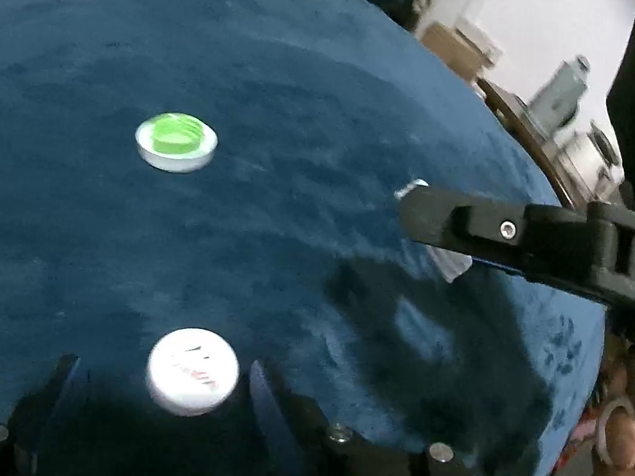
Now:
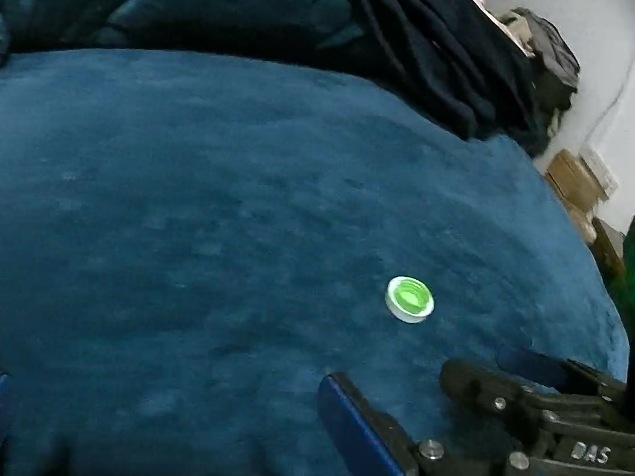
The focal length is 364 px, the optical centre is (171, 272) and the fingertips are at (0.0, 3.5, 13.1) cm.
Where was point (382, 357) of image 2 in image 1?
[131, 225]
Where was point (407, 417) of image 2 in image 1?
[188, 308]
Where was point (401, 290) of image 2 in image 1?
[159, 132]
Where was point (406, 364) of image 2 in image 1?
[173, 226]
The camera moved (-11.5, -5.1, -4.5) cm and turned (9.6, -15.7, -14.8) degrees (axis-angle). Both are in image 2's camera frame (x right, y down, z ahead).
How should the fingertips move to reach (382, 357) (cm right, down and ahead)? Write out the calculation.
In image 1: (131, 225)
Lens distortion: too large to triangulate
Estimated depth ≈ 21.8 cm
Right of the camera ≈ 14.7 cm
Down from the camera ≈ 5.9 cm
Offset = (right, down, depth) - fingertips = (14.7, 5.9, 21.8) - (0.0, 3.5, 13.1) = (14.7, 2.4, 8.7) cm
Between the fingers? no
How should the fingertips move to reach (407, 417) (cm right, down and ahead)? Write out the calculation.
In image 1: (188, 308)
Lens distortion: too large to triangulate
Estimated depth ≈ 18.9 cm
Right of the camera ≈ 15.6 cm
Down from the camera ≈ 9.6 cm
Offset = (right, down, depth) - fingertips = (15.6, 9.6, 18.9) - (0.0, 3.5, 13.1) = (15.6, 6.1, 5.8) cm
Between the fingers? no
